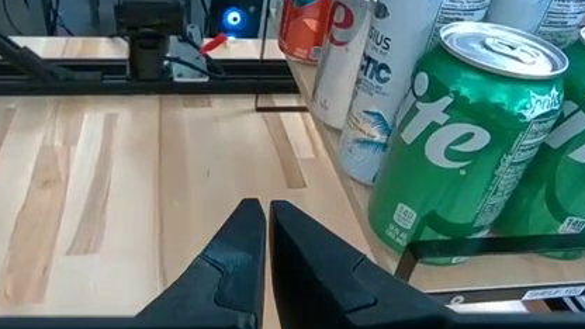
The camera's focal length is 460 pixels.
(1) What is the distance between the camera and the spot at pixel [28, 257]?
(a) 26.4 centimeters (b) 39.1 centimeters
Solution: (b)
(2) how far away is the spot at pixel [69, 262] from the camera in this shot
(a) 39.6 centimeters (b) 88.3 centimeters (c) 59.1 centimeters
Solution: (a)
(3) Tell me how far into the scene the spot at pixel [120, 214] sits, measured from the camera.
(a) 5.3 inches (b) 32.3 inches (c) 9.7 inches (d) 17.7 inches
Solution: (d)
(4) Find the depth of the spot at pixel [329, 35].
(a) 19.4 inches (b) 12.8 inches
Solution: (b)
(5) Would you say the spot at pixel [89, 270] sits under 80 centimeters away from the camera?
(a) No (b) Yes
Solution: (b)
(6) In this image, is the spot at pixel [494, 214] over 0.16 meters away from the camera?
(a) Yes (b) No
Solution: (a)
